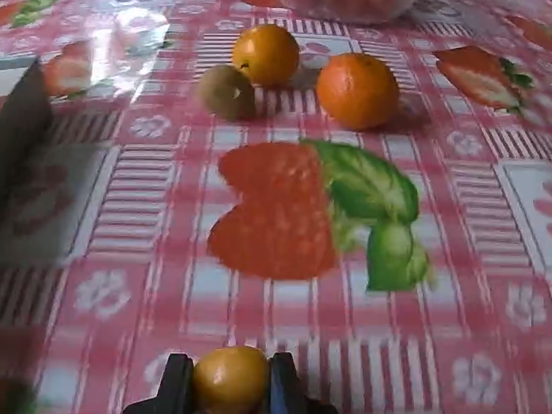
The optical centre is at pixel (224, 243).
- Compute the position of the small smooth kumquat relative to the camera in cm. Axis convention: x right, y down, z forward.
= (0.0, 3.1, 10.5)
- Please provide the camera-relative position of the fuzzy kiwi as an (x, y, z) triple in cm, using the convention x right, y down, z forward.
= (-0.2, -7.3, 18.9)
